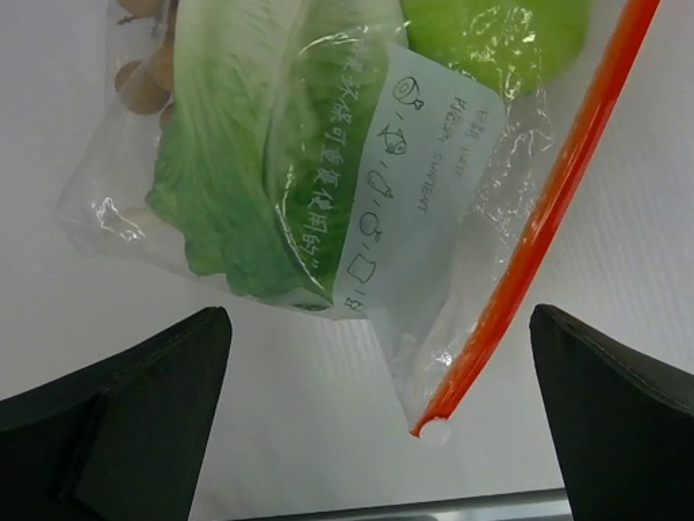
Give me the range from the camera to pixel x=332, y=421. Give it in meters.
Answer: I'd say 0.332 m.
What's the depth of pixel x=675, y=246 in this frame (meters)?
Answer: Close to 0.247 m.
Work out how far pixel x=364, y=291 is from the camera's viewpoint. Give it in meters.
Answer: Roughly 0.202 m.
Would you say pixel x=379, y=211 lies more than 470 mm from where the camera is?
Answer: No
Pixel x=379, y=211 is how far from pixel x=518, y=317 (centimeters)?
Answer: About 12.5 cm, straight-line.
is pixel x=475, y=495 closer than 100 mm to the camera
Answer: No
